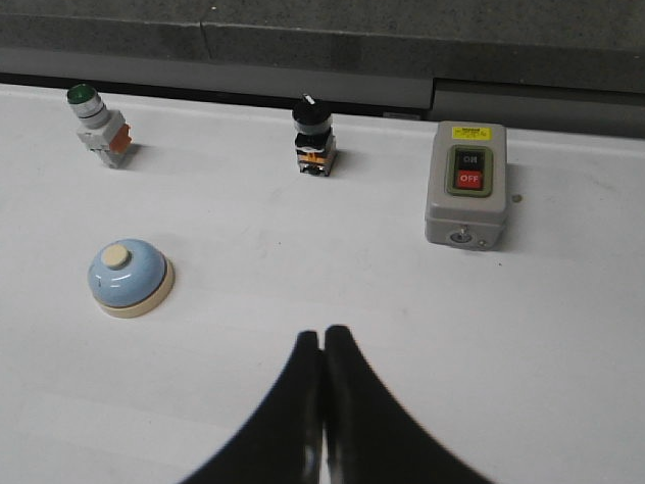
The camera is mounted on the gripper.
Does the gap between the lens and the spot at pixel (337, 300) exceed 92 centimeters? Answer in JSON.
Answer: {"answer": false}
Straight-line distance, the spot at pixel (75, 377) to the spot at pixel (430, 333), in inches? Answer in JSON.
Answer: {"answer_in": 10}
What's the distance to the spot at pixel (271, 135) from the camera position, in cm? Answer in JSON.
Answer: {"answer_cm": 52}
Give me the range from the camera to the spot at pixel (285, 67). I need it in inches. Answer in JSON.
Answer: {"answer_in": 19}
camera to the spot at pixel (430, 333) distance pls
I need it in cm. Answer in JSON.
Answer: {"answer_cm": 38}
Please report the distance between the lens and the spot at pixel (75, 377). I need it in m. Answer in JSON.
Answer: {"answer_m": 0.37}
